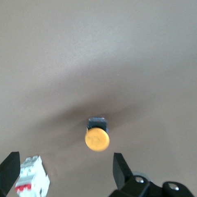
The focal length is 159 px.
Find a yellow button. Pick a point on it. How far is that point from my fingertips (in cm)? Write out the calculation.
Where the fingertips would meet: at (68, 156), depth ≈ 16.4 cm
Yellow button: at (97, 139), depth ≈ 25.9 cm
Forward = object depth − fingertip depth = 25.9 − 16.4 = 9.5 cm
Right of the fingertips ≈ 4.1 cm
Down from the fingertips ≈ 0.6 cm
Straight-line distance = √(forward² + right² + down²) = √(9.5² + 4.1² + 0.6²) = 10.4 cm
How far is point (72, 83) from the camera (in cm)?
32.4
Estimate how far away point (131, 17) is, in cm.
29.2
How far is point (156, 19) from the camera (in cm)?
28.9
